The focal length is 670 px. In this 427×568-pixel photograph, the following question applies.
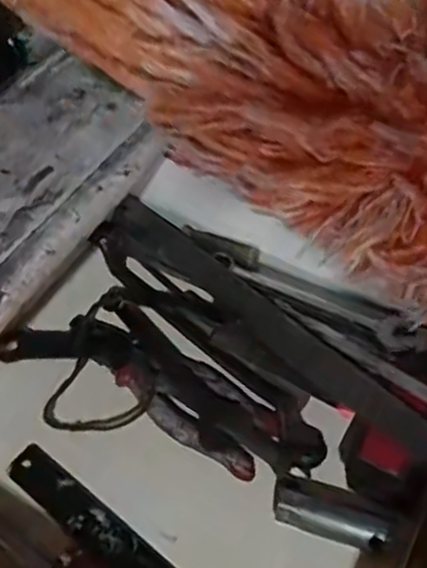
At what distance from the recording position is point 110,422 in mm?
470

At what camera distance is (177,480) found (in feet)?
1.458

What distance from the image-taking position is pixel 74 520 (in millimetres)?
431

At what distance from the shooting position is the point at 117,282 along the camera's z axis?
53.9 centimetres

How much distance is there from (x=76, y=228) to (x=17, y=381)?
13.9 cm

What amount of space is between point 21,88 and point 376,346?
32.2 centimetres

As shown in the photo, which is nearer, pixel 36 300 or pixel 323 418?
pixel 323 418

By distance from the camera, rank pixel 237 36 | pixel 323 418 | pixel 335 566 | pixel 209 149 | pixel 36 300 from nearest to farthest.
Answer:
1. pixel 237 36
2. pixel 209 149
3. pixel 335 566
4. pixel 323 418
5. pixel 36 300

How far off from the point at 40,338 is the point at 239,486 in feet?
0.604

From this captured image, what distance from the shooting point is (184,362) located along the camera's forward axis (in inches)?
19.10

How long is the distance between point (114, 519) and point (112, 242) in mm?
224

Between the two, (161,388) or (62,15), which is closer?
(62,15)

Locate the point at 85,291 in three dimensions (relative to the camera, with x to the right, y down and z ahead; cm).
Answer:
(-10.3, 0.6, 53.5)

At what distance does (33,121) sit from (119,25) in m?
0.210

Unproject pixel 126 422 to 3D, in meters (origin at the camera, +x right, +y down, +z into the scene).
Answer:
(-0.060, 0.094, 0.466)

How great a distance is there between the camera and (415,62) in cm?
26.0

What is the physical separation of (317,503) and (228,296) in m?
0.162

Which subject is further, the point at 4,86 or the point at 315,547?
the point at 4,86

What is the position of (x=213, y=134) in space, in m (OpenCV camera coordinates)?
(0.000, -0.067, 0.294)

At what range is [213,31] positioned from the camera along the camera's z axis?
0.869 ft

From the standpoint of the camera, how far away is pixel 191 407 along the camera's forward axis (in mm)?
468

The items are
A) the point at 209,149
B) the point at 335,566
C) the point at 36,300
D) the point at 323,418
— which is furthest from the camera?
the point at 36,300

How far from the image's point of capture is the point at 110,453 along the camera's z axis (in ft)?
1.501
